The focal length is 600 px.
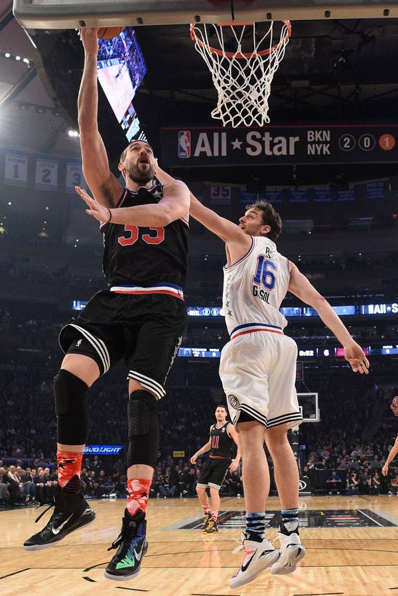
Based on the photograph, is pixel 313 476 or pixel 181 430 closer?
pixel 313 476

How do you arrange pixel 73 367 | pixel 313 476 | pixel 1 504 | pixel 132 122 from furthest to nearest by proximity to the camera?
pixel 313 476
pixel 1 504
pixel 132 122
pixel 73 367

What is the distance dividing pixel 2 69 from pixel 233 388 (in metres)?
19.1

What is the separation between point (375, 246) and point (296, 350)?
37023 mm

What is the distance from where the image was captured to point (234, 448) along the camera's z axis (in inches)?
1377

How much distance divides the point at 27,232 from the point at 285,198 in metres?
16.5

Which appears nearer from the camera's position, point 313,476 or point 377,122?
point 377,122

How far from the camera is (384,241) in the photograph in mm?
39906

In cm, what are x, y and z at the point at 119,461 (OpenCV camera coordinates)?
(-413, 848, 3114)

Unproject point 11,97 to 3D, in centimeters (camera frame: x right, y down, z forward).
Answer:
(-717, -768, 2308)

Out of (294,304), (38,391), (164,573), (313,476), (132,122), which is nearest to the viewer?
(164,573)

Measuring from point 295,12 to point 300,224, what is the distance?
124ft

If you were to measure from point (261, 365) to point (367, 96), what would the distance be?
826 cm

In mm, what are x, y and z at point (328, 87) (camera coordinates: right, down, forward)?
(2346, -3841, 10961)

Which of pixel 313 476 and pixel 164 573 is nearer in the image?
pixel 164 573

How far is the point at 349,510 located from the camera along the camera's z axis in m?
15.4

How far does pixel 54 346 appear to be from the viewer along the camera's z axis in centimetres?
3688

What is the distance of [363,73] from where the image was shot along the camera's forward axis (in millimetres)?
10812

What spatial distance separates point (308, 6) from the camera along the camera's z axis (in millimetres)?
3682

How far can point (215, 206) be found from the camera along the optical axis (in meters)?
36.4

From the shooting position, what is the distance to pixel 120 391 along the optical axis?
1543 inches

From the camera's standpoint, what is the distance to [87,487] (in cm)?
2466

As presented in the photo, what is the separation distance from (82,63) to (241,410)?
22.0 feet
